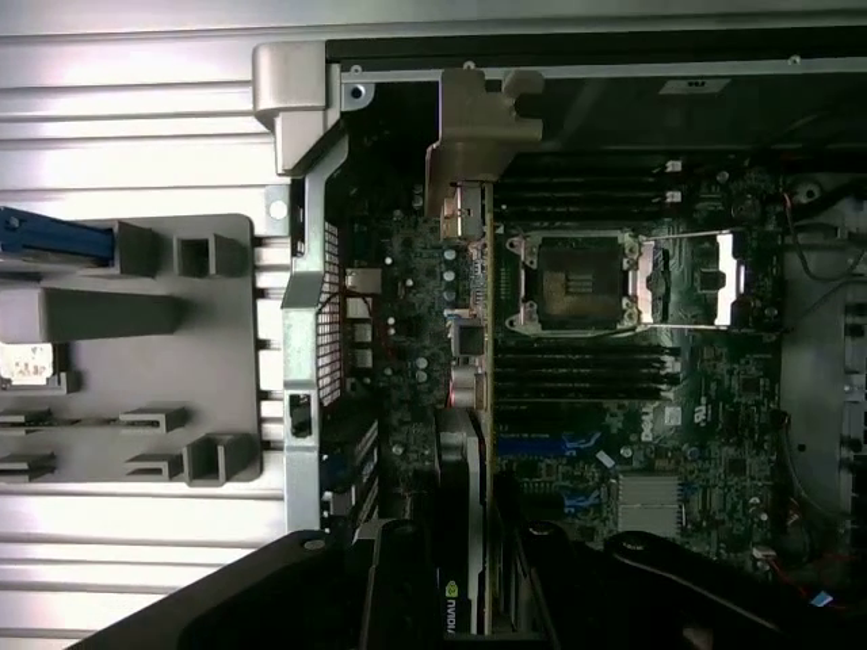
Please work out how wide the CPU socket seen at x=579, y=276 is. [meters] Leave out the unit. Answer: 0.081
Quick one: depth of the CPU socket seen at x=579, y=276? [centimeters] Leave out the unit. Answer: 38.0
